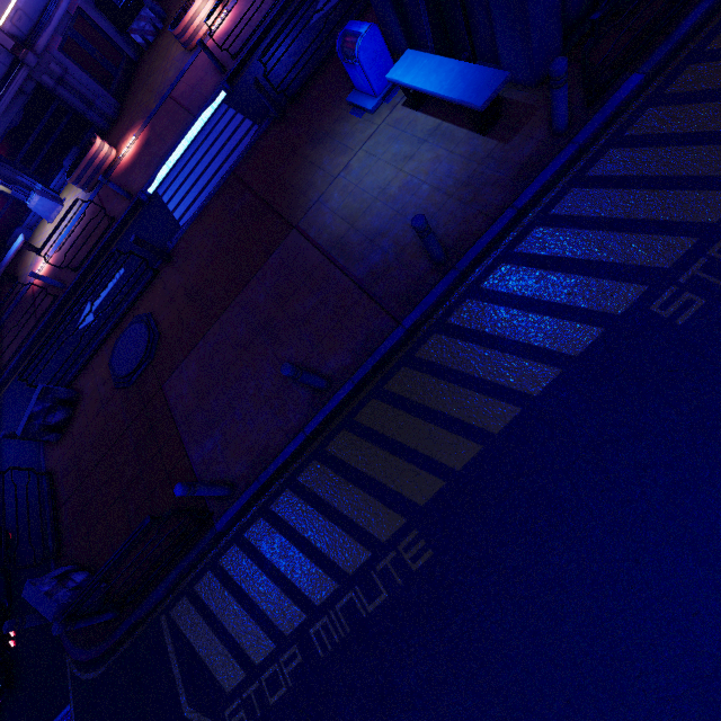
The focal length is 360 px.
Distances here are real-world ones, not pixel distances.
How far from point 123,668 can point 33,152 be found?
69.1ft

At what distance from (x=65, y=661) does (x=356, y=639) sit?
7392 mm

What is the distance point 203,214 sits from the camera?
10281mm

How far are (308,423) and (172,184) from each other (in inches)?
425

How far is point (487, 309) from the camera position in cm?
553

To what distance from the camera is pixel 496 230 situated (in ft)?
18.5

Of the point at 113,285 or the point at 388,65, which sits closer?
the point at 388,65

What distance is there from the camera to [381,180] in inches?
283

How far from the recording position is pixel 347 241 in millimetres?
7148

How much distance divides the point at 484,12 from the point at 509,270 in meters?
4.25

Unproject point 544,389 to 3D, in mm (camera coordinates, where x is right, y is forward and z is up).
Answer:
(2457, 4809, -383)

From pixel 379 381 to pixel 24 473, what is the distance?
41.0ft

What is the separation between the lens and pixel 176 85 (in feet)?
47.3

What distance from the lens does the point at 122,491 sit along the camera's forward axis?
8297 millimetres

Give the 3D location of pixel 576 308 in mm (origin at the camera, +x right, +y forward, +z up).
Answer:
(2941, 4914, 714)

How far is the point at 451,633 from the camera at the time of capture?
450 cm

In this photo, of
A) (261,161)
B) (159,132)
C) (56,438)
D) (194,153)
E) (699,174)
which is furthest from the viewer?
(159,132)

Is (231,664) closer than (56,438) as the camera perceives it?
Yes

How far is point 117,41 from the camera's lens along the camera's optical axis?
17.3 m

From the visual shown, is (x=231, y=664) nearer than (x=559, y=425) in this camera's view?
No

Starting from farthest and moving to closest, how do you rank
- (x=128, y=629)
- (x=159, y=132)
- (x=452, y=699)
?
(x=159, y=132) → (x=128, y=629) → (x=452, y=699)

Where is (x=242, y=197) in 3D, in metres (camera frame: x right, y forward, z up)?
(-3.11, 9.52, 4.30)

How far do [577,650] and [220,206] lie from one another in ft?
37.4
